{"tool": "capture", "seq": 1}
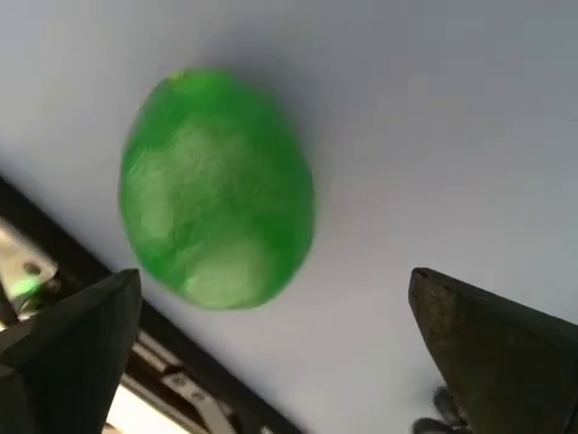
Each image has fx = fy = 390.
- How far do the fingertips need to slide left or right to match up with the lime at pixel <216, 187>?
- I need to move sideways to line up with the lime at pixel <216, 187>, and the move is 0.6in to the left.
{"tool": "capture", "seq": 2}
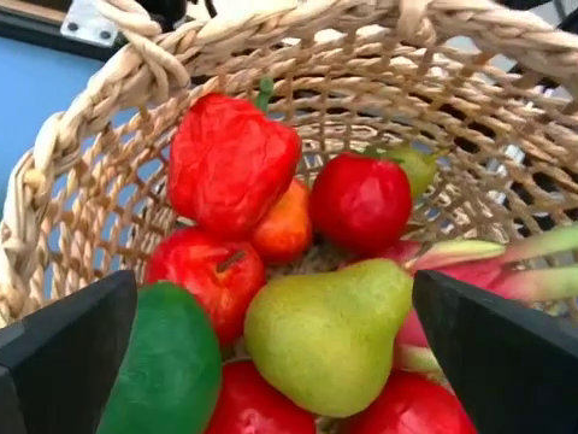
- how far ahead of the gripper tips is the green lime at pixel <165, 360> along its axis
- The green lime at pixel <165, 360> lies ahead of the gripper tips, along the gripper axis, by 1.8in.
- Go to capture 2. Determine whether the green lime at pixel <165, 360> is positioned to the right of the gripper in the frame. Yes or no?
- no
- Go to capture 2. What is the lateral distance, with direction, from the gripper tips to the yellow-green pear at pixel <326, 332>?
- The lateral move that lines the hand up with the yellow-green pear at pixel <326, 332> is 1.3in to the right.
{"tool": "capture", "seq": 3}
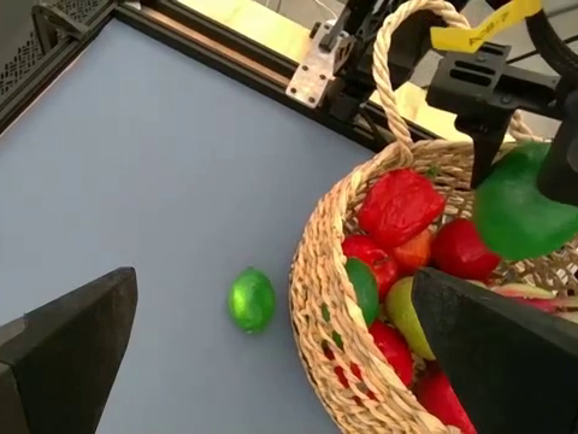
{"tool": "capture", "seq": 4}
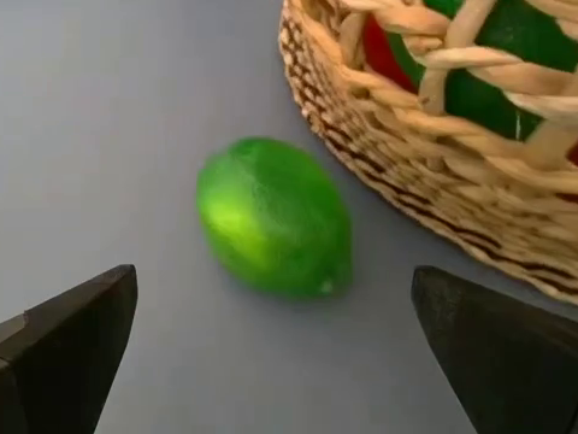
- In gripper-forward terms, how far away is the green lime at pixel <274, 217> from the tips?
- In the gripper's forward direction, the gap from the tips to the green lime at pixel <274, 217> measures 0.8in.
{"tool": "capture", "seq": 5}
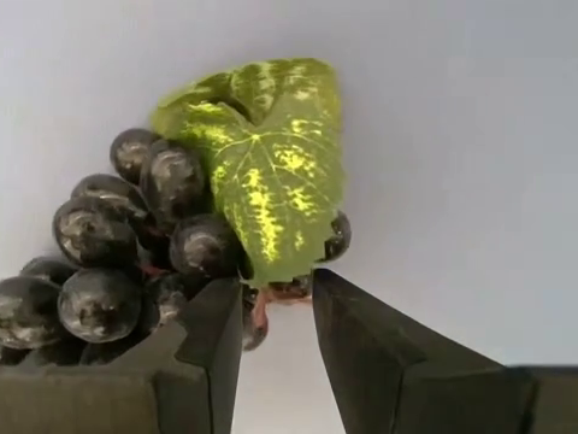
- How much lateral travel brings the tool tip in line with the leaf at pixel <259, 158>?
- The off-center distance of the leaf at pixel <259, 158> from the gripper centerline is 0.2in to the left.
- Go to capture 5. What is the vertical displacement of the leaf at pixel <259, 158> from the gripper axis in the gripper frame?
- Seen from the wrist camera, the leaf at pixel <259, 158> sits off the gripper axis vertically, at 1.5in up.
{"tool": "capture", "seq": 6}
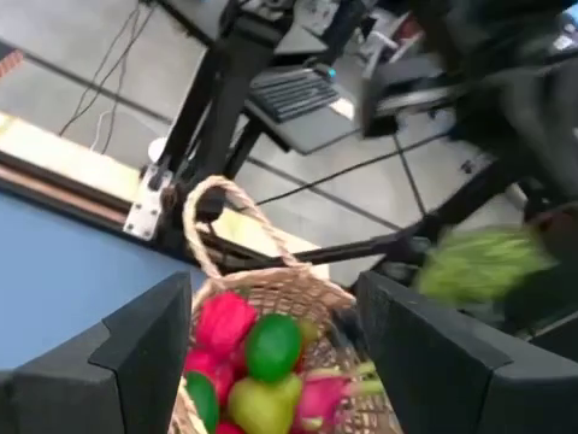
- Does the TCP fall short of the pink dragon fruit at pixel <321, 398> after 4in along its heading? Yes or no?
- yes
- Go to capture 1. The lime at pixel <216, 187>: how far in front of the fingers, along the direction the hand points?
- Along where the gripper points, the separation between its tips and the lime at pixel <216, 187> is 0.4in.
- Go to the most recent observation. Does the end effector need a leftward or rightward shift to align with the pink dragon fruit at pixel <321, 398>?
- To bring the tool in line with the pink dragon fruit at pixel <321, 398>, nudge it right.
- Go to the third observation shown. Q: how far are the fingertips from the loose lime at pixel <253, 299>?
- Measured at the fingertips, my distance to the loose lime at pixel <253, 299> is 11.9in.
